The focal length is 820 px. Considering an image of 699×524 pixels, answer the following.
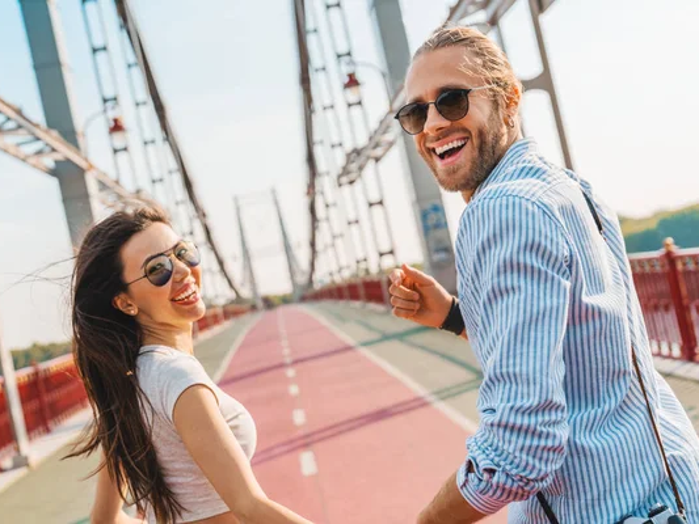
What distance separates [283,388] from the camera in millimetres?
12253

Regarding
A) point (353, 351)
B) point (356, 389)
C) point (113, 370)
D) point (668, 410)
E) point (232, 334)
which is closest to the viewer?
point (668, 410)

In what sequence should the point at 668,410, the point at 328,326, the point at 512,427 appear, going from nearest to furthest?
1. the point at 512,427
2. the point at 668,410
3. the point at 328,326

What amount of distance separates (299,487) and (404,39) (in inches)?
457

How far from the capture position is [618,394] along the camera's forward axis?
52.1 inches

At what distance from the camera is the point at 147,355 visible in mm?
2194

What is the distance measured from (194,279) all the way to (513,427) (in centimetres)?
139

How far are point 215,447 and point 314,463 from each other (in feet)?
18.2

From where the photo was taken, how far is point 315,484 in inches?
256

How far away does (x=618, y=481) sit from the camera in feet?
4.24

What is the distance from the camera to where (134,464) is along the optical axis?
2116 millimetres

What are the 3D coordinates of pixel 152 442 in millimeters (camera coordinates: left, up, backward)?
(503, -461, -2097)

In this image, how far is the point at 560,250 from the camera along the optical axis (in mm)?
1255

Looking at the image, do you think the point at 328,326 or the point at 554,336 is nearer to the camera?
the point at 554,336

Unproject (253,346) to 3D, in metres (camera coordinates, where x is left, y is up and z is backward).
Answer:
(2.61, -2.31, -22.38)

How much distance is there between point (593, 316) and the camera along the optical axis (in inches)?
51.8

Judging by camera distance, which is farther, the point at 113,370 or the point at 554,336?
the point at 113,370

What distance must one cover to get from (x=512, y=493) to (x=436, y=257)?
15.1 m

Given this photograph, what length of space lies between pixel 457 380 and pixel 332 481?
11.9ft

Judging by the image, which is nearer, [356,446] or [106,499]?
[106,499]

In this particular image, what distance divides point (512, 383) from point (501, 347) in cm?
5

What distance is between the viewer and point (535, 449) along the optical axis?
121cm

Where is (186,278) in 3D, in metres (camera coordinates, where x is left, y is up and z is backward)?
(0.46, -0.05, -2.34)
